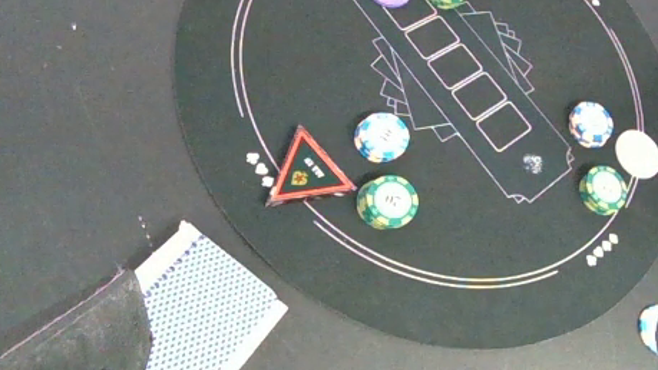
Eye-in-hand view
After a 180-degree roll of the camera about its lens axis, is the red triangle pictured to the left or right of the blue-backed card deck?
Answer: Left
After a horizontal flip (left swapped with right), which half of the image would the blue-backed card deck be in, right or left?
Answer: Right
Suppose a haze effect is added that grows stronger toward the bottom of the picture; which of the blue-backed card deck or the red triangle looks hazier?
Answer: The blue-backed card deck
